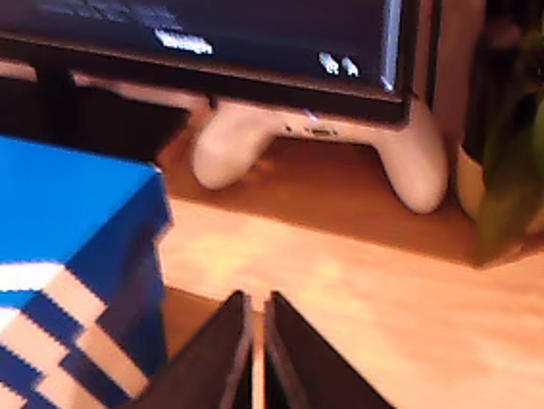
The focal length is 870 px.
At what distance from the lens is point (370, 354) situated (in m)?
0.443

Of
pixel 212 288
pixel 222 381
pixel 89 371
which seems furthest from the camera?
pixel 212 288

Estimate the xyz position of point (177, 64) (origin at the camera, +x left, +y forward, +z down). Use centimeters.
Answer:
(4.7, 43.0, -7.0)

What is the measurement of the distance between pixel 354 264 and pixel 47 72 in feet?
0.858

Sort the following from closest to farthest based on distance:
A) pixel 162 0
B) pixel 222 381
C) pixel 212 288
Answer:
1. pixel 222 381
2. pixel 162 0
3. pixel 212 288

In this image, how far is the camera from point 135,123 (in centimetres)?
61.1

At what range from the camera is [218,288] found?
484 mm

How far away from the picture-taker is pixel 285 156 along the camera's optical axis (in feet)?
1.949

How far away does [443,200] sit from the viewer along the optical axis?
54.6 cm

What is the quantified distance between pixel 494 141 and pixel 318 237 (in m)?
0.118

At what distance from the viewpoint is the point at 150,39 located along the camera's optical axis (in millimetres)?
429

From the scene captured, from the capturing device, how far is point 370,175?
57.2 cm

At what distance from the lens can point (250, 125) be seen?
1.816ft

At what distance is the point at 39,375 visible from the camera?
0.313 metres

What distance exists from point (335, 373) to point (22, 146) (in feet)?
1.013

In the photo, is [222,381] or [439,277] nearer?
[222,381]

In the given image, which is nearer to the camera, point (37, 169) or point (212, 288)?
point (37, 169)

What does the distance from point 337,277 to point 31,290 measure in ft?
0.722

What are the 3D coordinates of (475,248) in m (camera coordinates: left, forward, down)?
(-0.116, 0.508, 0.025)

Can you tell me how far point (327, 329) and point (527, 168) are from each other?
133 mm

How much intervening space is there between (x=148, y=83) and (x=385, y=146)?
0.166 m

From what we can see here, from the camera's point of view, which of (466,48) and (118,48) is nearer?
(118,48)

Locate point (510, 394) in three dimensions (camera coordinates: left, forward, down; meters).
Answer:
(-0.110, 0.421, 0.088)
